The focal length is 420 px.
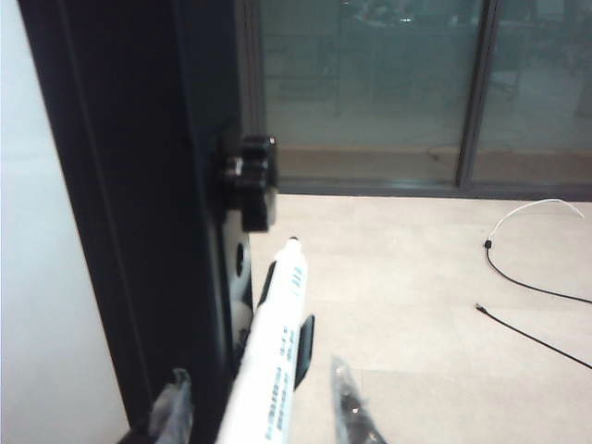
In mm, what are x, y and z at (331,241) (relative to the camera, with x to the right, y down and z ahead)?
(129, 91, 1789)

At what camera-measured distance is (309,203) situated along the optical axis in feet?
6.929

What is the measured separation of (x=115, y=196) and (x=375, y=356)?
1.232m

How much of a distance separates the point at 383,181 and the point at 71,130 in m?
2.144

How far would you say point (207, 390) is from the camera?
0.340 ft

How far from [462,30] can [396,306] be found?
122.9 cm

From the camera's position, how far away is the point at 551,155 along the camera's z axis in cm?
205.2

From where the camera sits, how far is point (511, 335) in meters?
1.303

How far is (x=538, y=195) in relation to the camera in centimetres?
214.0

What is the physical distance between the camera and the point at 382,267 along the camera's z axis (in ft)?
5.309

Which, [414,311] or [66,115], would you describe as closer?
[66,115]

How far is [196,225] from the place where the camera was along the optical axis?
8.0cm

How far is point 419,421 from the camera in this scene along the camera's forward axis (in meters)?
1.030

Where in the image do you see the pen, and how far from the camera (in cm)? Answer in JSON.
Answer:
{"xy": [272, 360], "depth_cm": 10.4}

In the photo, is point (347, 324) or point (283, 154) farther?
point (283, 154)

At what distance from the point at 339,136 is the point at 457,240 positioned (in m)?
0.732

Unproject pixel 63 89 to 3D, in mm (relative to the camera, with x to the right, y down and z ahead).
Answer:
(-42, -23, 75)
